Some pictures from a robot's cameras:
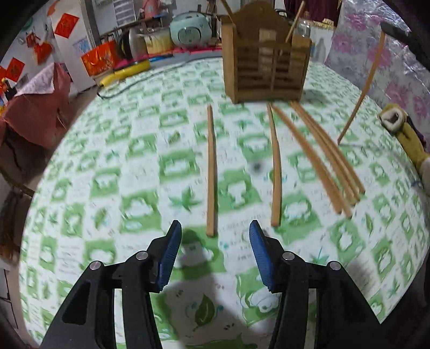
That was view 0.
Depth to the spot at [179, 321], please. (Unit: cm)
About 8.7 centimetres.
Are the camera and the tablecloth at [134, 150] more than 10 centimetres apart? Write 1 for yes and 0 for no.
1
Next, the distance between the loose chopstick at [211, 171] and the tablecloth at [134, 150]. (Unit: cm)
About 10.9 centimetres.
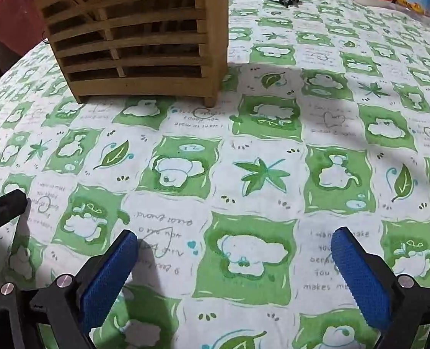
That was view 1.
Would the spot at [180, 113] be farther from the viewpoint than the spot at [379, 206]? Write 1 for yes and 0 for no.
1
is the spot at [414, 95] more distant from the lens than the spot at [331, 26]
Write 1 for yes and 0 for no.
0
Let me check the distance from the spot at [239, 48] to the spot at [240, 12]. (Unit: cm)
About 12.6 centimetres.
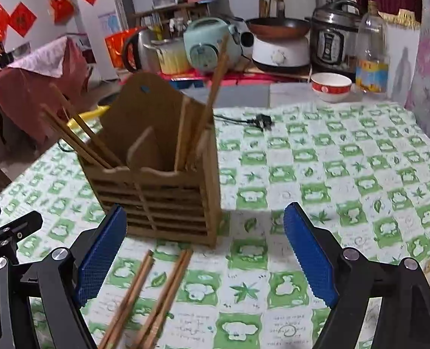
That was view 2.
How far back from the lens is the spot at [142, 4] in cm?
About 192.6 centimetres.
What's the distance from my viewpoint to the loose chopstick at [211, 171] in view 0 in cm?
About 16.8 centimetres.
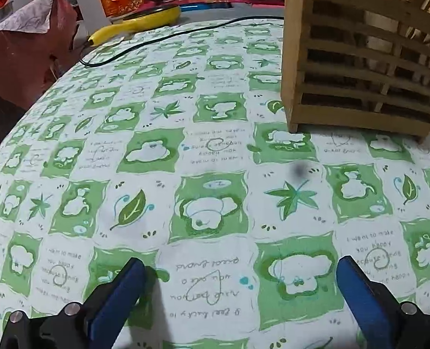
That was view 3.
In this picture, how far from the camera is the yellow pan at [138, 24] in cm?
About 44.3 centimetres.
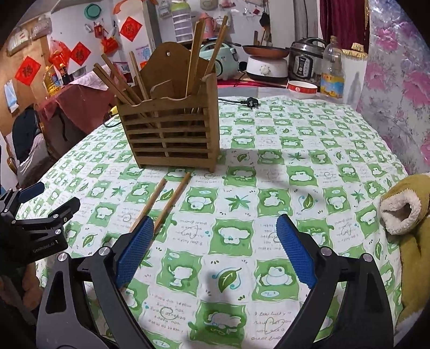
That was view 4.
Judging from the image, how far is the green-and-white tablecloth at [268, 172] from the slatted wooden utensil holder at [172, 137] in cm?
About 14.9 centimetres.
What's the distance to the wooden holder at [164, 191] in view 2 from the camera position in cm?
About 22.7 centimetres.
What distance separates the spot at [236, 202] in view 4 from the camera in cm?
About 19.8 centimetres.
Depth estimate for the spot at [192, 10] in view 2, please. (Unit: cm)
About 167.0 centimetres.
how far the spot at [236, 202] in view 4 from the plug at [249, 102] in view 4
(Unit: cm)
About 35.4 centimetres.
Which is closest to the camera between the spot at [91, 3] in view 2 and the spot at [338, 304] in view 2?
The spot at [338, 304] in view 2.
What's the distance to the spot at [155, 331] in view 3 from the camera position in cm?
About 9.0 centimetres.
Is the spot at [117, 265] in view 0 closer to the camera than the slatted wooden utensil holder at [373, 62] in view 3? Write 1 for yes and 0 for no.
1
